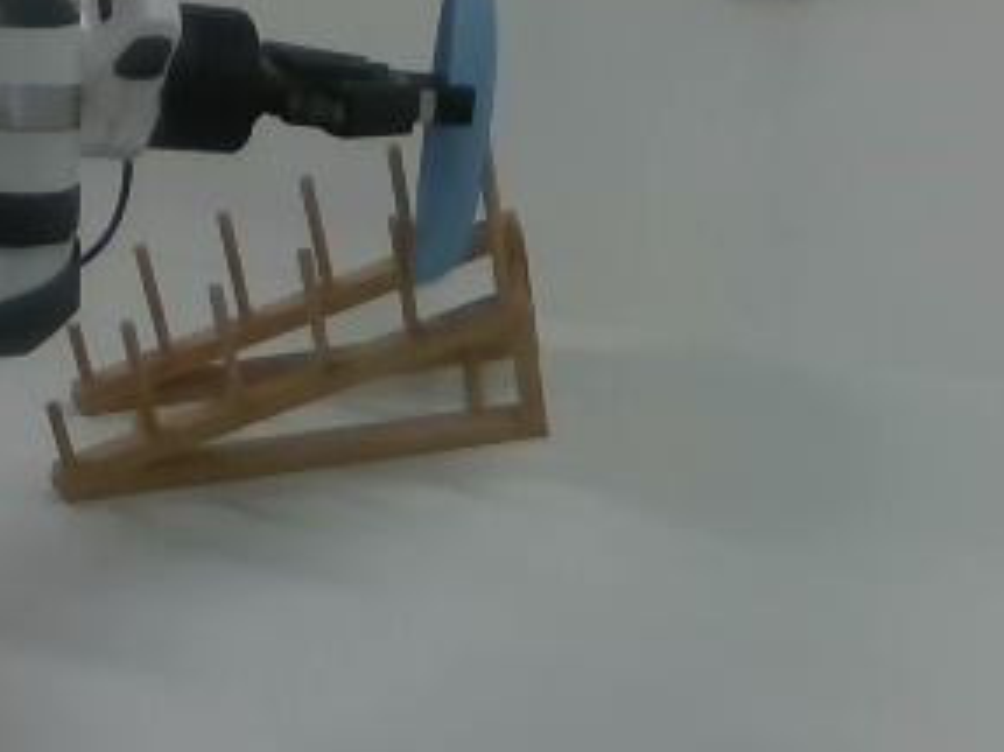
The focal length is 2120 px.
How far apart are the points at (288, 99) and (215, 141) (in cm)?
4.3
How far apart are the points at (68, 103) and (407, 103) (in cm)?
21.5
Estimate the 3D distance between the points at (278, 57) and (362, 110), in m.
0.07
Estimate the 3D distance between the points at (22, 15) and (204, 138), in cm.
17.1
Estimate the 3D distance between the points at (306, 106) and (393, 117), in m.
0.05
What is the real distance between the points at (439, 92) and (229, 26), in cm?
12.2
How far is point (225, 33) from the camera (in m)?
1.07
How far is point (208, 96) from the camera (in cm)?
106.3
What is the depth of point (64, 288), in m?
0.98
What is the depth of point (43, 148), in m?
0.94
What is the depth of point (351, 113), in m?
1.07
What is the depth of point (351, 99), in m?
1.07
